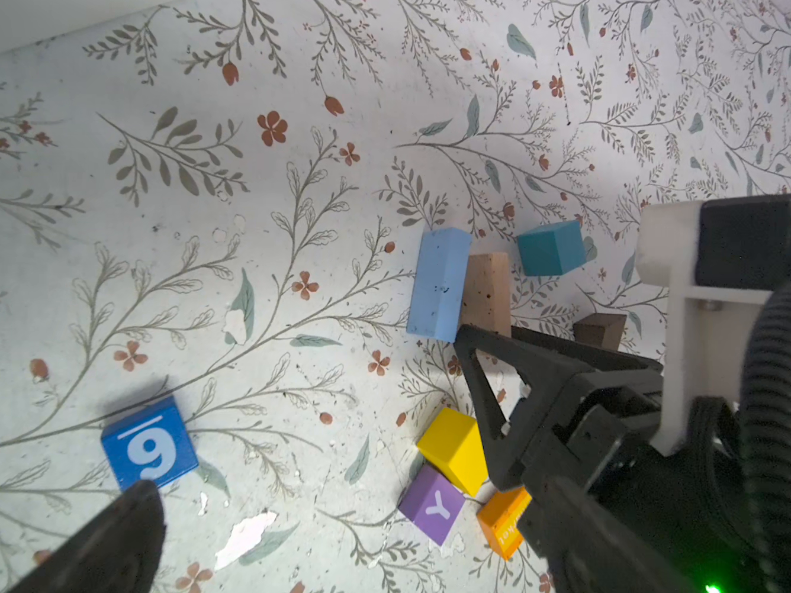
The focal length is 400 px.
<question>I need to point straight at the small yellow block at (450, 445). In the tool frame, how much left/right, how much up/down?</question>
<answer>Shift 2.2 inches right and 3.8 inches down.</answer>
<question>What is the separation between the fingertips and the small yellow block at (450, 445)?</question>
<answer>Something like 5.9 inches.</answer>
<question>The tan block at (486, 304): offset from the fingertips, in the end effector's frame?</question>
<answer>You'd move 3.2 inches right, 1.4 inches down and 5.8 inches forward.</answer>
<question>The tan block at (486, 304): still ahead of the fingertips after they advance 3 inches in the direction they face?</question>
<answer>yes</answer>
